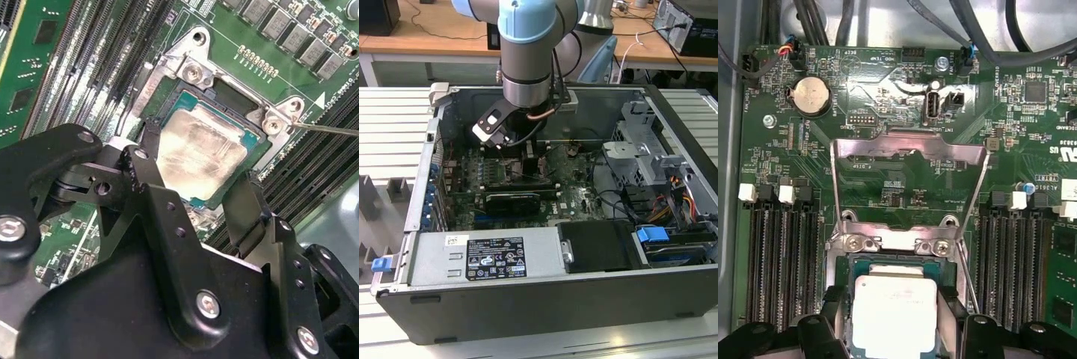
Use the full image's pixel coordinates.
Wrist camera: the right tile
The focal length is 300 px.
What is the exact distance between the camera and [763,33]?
0.574 feet

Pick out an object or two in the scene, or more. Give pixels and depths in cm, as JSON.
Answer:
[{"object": "cpu cover", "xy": [883, 140], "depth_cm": 16.1}]

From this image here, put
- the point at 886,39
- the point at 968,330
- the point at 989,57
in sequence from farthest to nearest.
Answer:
1. the point at 886,39
2. the point at 989,57
3. the point at 968,330

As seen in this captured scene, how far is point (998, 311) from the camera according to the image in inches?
6.35

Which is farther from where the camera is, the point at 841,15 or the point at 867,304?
the point at 841,15

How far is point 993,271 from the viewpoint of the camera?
162 mm

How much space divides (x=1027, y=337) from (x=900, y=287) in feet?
0.227

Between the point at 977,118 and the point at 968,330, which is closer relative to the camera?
the point at 968,330

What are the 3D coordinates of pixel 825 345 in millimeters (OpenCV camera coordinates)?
(-22, 51, 88)

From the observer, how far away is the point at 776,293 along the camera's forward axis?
0.513 feet

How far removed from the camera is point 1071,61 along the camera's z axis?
0.167 m

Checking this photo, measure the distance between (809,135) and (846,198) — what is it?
41 mm

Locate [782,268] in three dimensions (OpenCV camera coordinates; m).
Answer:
(-0.063, 0.049, 0.157)

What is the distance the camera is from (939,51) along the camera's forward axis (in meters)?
0.167

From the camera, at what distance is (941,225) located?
16.2cm

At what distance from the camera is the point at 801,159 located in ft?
0.529

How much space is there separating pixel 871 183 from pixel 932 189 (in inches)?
1.31

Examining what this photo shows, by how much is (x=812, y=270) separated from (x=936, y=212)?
0.243 feet
